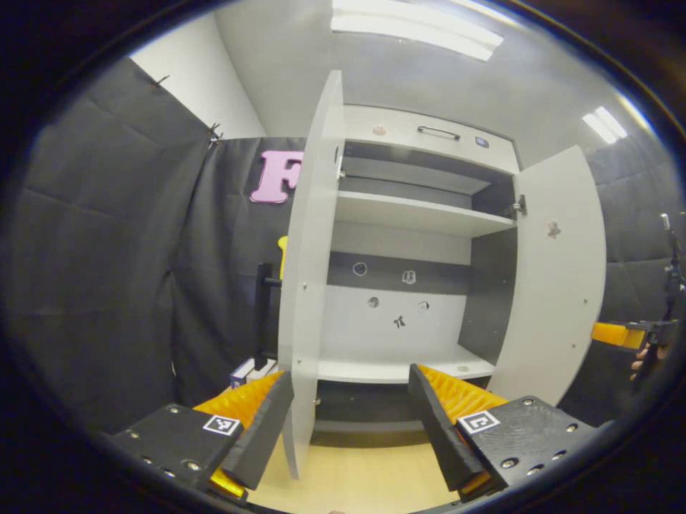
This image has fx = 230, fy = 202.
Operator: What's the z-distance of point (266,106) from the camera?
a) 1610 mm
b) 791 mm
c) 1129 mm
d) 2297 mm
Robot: a
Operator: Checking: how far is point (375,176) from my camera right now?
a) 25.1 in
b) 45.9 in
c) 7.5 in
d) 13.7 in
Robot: a
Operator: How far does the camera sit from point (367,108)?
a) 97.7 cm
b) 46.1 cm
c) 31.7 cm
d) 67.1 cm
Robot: b
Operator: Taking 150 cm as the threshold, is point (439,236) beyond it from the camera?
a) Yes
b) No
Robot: b
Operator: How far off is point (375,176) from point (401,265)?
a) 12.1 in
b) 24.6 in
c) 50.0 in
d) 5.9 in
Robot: a
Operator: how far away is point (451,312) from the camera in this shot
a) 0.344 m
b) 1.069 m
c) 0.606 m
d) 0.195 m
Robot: c
